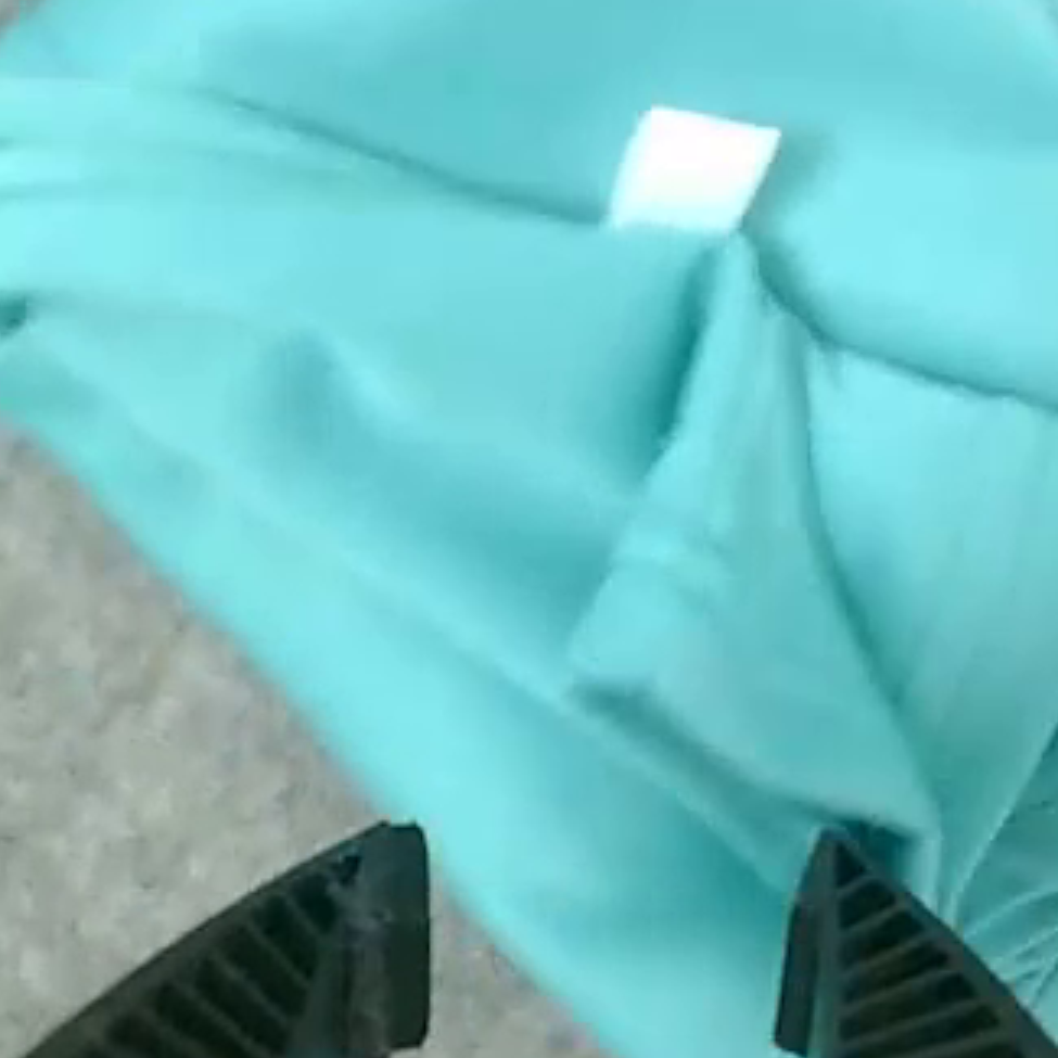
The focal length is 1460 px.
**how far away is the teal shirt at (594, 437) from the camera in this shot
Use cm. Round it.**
15 cm

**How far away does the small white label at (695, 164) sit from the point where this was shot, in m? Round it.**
0.16 m

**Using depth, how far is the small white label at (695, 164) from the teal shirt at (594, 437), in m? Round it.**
0.04 m

